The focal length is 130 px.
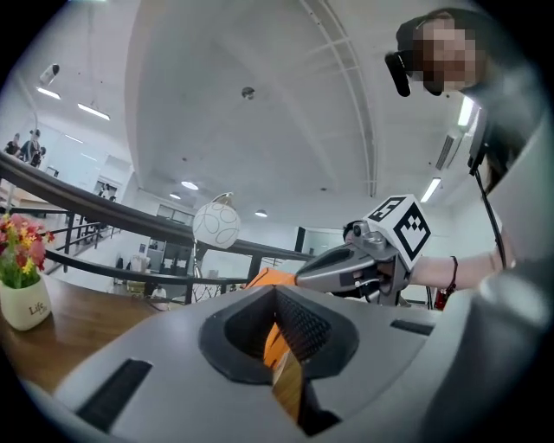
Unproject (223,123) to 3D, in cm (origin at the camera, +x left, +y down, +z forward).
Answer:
(115.3, -222.3, 242.8)

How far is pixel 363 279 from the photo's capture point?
0.139 m

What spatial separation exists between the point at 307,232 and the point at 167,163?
6.508 m

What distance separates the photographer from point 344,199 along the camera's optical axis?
174.47 inches

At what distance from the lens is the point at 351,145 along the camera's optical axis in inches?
97.91

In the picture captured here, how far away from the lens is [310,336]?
0.209 ft

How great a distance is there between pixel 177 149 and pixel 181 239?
435.6 centimetres

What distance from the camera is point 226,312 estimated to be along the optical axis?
64mm

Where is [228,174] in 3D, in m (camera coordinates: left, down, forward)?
(1.600, -1.650, 4.266)

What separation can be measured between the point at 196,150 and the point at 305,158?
3.099 metres

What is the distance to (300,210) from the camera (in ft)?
18.137

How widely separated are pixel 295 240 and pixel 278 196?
87.13 inches

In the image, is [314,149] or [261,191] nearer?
[314,149]

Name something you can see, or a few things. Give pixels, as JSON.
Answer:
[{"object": "orange pack", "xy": [273, 337]}, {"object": "wooden strip", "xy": [287, 381]}]

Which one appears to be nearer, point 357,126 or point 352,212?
point 357,126

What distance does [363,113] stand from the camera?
1.631 m

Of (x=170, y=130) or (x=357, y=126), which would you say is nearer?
(x=357, y=126)

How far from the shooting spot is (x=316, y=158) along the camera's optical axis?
3.120 m
